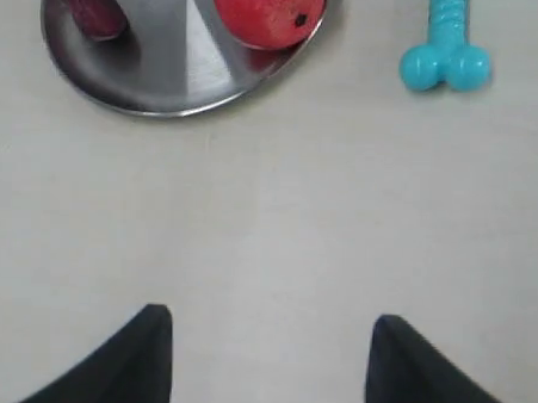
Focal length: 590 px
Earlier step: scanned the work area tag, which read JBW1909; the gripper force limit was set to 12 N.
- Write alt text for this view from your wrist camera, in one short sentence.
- A gripper over a pale surface, with a metal plate holding red objects and a turquoise toy bone nearby.
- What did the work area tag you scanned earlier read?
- It read JBW1909.
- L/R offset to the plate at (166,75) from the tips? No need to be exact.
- Left: 7 cm
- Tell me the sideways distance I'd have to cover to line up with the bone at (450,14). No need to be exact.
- Right: 14 cm
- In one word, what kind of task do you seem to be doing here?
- Tidying
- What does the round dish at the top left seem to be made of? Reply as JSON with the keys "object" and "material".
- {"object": "round dish", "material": "metal"}
